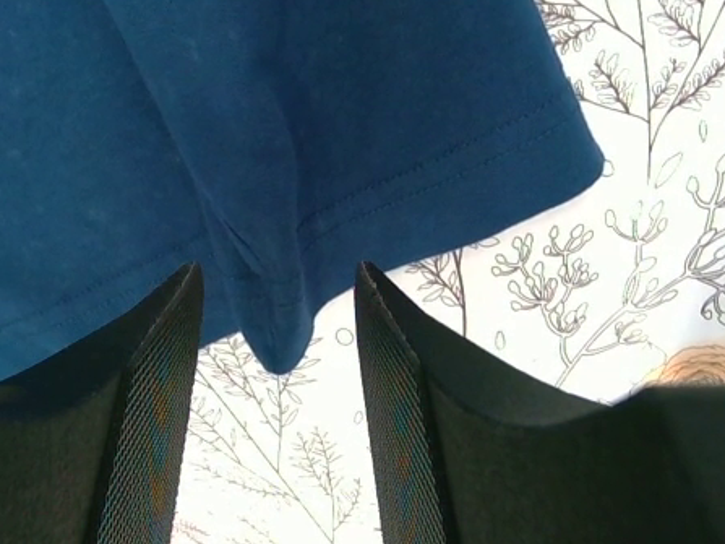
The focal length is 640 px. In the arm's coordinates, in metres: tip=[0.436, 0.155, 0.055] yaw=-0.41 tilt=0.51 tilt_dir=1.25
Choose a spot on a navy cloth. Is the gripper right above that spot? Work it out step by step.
Navy cloth: pixel (93, 44)
Where the gripper would land: (281, 242)
Offset right in the picture: about -0.051 m
Offset up in the picture: about 0.048 m
Picture right, in the arm's axes = (cos(yaw), sin(yaw)) = (cos(-0.41), sin(-0.41)) = (0.917, -0.399)
Picture up, in the arm's axes = (-sin(yaw), cos(yaw)) = (0.399, 0.917)
Move = offset right * picture right + offset up * picture up = -0.051 * (0.917, -0.399) + 0.048 * (0.399, 0.917) = (-0.028, 0.064) m
Goal = tip + move = (0.436, 0.155) + (-0.028, 0.064) = (0.408, 0.219) m
Distance to move = sqrt((-0.028)^2 + 0.064^2) = 0.070 m
Lined up (within 0.02 m)? 0.070 >= 0.02, so no
